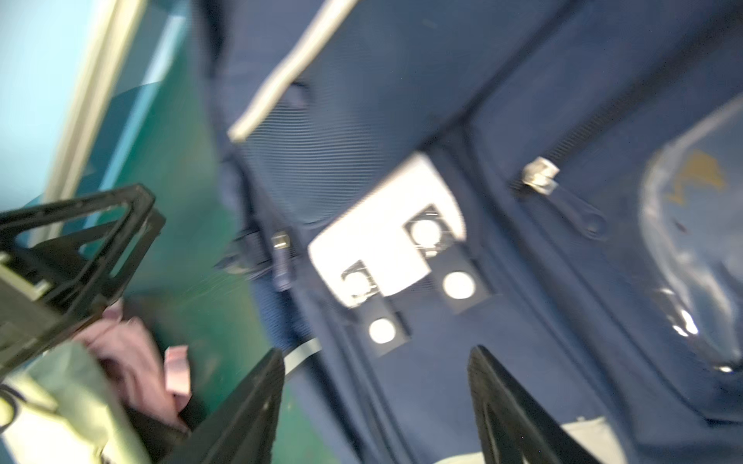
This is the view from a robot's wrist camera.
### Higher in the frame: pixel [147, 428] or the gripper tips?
The gripper tips

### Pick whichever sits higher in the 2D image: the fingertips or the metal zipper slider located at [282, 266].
The metal zipper slider located at [282, 266]

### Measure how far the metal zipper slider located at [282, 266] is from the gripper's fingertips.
Roughly 144 millimetres

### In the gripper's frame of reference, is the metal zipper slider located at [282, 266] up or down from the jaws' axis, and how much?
Down by 39 millimetres

